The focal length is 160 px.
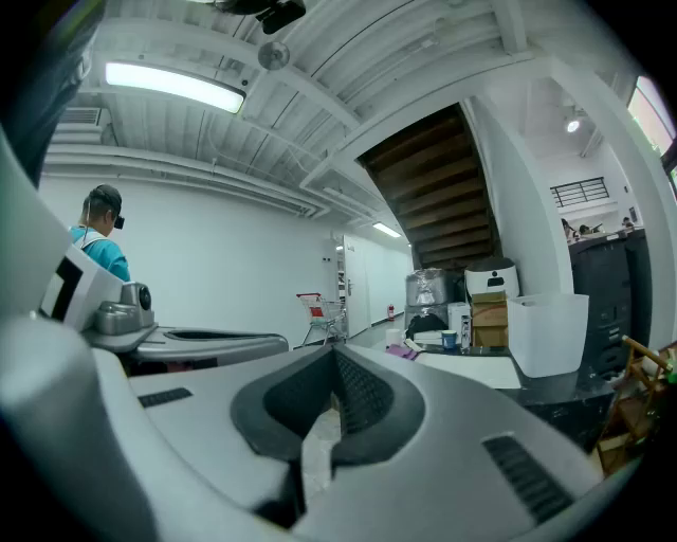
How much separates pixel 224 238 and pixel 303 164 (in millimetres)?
1393

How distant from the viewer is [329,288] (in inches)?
112.60

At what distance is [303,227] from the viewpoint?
8.744 feet

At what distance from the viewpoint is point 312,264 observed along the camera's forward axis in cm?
268.8

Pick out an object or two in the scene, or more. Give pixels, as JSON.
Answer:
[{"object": "basket", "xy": [547, 332]}]

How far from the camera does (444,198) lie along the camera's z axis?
168.5 centimetres

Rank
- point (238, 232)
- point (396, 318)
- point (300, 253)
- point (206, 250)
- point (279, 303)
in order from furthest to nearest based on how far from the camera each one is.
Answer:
1. point (396, 318)
2. point (300, 253)
3. point (279, 303)
4. point (238, 232)
5. point (206, 250)

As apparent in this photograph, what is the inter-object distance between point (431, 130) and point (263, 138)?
1779 mm

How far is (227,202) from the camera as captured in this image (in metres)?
1.83

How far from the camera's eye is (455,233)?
2.13 metres

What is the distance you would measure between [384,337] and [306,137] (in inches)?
129.80

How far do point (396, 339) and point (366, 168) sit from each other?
186.1 centimetres

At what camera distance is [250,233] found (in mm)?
2022

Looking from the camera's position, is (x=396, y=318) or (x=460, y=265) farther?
(x=396, y=318)

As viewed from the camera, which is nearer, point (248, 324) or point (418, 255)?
point (248, 324)

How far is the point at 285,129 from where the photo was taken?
4.435ft

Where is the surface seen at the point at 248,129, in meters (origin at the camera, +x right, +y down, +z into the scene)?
(-0.940, -1.457, 1.245)

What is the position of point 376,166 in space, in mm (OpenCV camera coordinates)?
(486, -1260, 1778)
